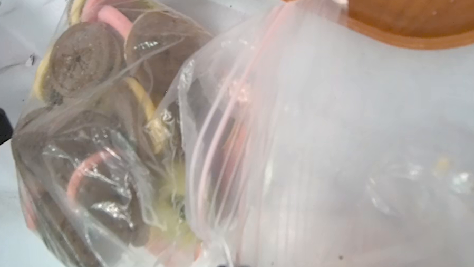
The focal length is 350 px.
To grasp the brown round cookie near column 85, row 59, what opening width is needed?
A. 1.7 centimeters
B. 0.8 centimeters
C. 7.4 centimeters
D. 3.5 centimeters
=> D. 3.5 centimeters
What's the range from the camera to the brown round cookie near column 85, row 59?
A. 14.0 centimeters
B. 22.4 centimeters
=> A. 14.0 centimeters
